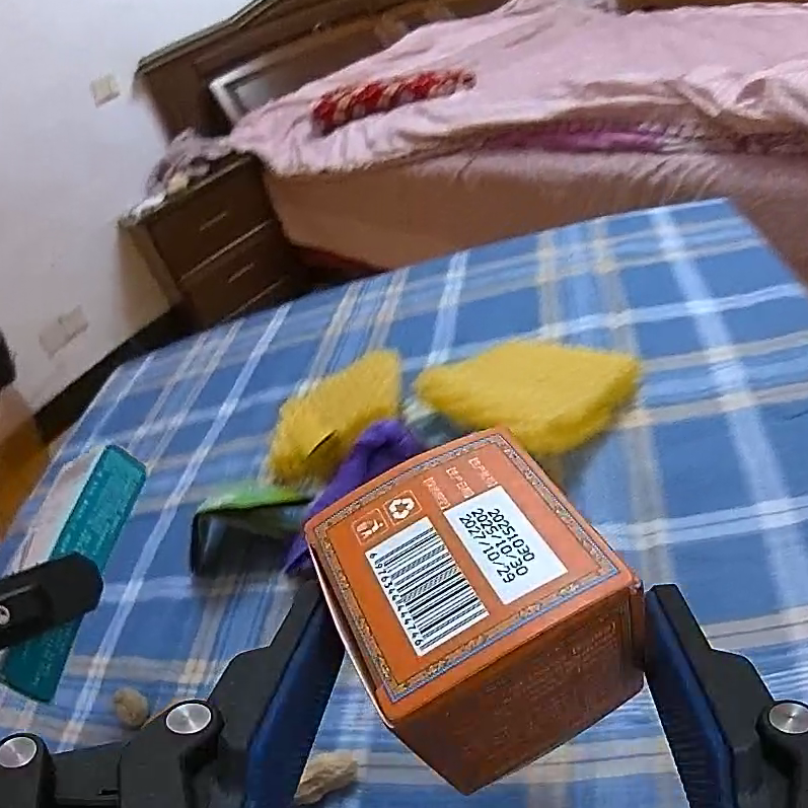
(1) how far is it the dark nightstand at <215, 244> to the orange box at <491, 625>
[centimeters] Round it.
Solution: The segment joining the dark nightstand at <215, 244> and the orange box at <491, 625> has a length of 192 centimeters.
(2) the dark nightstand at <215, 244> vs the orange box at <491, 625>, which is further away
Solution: Comparing the dark nightstand at <215, 244> with the orange box at <491, 625>, the object at greater depth is the dark nightstand.
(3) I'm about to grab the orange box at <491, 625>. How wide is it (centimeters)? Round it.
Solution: The width across the orange box at <491, 625> works out to 5 centimeters.
